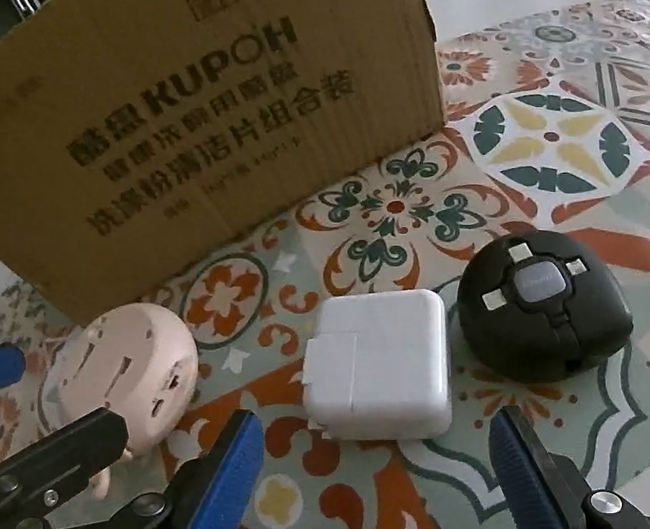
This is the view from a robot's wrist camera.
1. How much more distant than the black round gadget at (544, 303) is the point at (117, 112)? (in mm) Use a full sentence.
Subtracting the depth of the black round gadget at (544, 303) from that of the point at (117, 112) gives 37 millimetres.
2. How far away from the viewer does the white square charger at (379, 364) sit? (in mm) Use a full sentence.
As far as I can tell, the white square charger at (379, 364) is 126 millimetres from the camera.
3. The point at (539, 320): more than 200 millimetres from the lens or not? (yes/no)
No
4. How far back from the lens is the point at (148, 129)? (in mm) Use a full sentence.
The z-distance from the camera to the point at (148, 129) is 168 millimetres.
